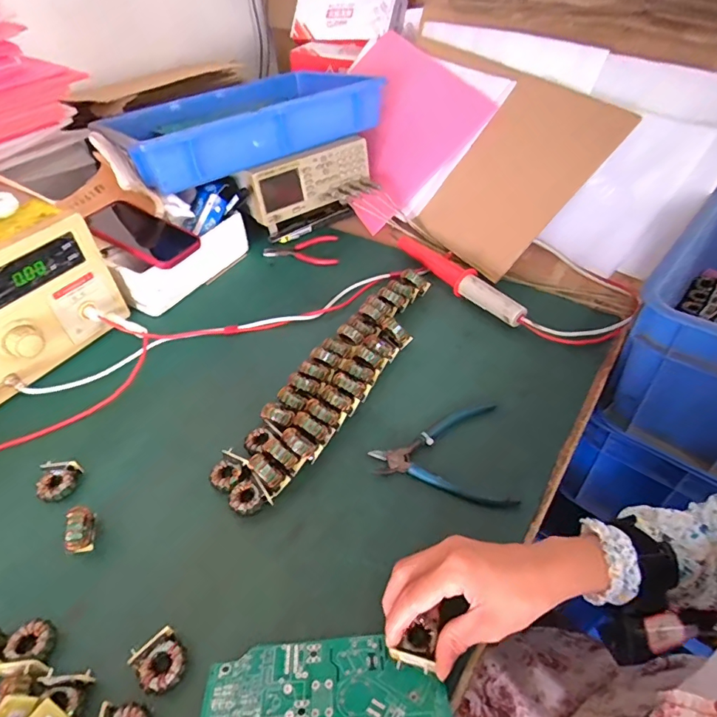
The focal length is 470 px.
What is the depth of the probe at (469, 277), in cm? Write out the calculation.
Edge pixels: (401, 236), (520, 323)
Actual size across the view ≈ 21.9 cm
Size in pixels = √((520 − 401)² + (323 − 236)²) = 147 px
Depth = focal length × actual size / size in pixels = 470 × 21.9 / 147 = 70.0 cm
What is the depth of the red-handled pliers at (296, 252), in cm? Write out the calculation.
Edge pixels: (263, 253), (338, 238)
Actual size across the view ≈ 12.8 cm
Size in pixels = √((338 − 263)² + (253 − 238)²) = 76 px
Depth = focal length × actual size / size in pixels = 470 × 12.8 / 76 = 79.2 cm
